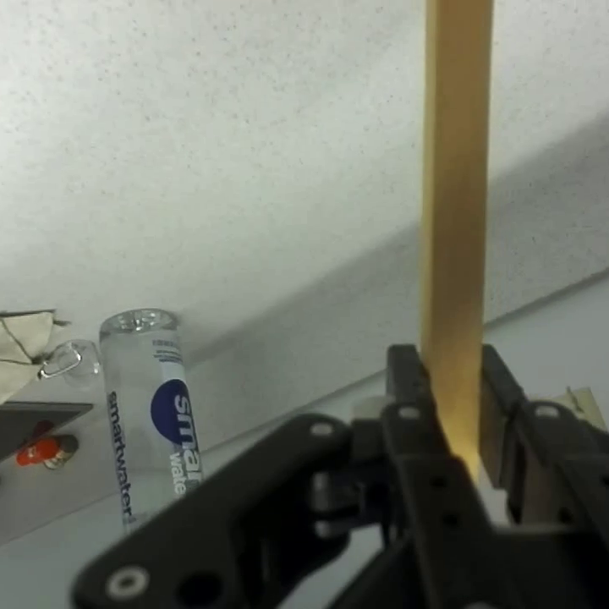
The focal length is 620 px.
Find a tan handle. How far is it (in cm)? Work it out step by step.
Location: (457, 187)
Endpoints: (422, 239), (486, 241)
Apparent size = √((486 - 422)² + (241 - 239)²) = 64 px
Real size ≈ 1.5 cm
Distance = focal length × real size / apparent size = 620 × 1.5 / 64 = 14.5 cm
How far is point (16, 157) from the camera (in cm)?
36.5
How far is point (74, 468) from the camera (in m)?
0.93
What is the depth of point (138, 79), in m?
0.34
